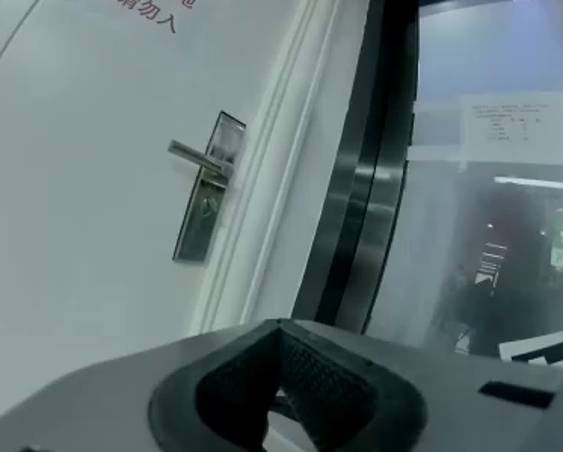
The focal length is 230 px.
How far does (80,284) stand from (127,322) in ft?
0.400

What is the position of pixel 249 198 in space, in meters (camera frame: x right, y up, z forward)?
(-0.072, 0.062, 0.508)

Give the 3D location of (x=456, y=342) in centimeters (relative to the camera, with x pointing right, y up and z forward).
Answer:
(47.8, -32.2, 50.5)

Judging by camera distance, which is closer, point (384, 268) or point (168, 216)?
point (168, 216)

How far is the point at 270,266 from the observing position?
1.923 feet

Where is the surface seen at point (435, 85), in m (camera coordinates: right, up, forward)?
(0.564, 0.501, 0.654)

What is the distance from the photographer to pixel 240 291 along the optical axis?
0.513 m

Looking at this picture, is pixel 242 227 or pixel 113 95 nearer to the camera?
pixel 113 95

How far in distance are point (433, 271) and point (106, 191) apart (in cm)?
80.3

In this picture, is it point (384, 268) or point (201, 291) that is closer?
point (201, 291)

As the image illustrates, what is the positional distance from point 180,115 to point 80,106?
18.6cm

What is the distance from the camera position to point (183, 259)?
0.456 m

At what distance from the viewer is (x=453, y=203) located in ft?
1.905

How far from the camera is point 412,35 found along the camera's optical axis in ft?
2.382

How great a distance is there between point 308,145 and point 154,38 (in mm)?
456

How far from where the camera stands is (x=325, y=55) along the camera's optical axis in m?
0.568

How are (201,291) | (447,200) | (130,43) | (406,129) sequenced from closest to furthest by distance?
1. (130,43)
2. (201,291)
3. (447,200)
4. (406,129)

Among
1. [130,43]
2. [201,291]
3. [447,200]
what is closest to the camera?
[130,43]

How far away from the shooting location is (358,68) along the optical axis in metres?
0.731

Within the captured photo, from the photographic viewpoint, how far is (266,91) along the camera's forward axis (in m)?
0.515

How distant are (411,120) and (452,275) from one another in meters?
0.524

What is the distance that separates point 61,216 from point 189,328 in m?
0.356

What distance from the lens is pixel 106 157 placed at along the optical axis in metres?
0.327
